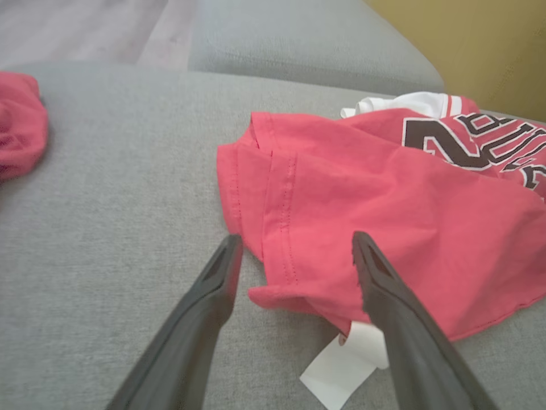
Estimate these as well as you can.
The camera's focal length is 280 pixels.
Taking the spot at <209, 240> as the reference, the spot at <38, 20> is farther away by 107.8 centimetres.
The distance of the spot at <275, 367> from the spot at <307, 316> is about 3.2 centimetres.
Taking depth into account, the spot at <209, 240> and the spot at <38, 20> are 167.6 centimetres apart.
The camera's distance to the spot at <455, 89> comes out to 63.3 centimetres.
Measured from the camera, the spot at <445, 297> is 14.8 centimetres away.
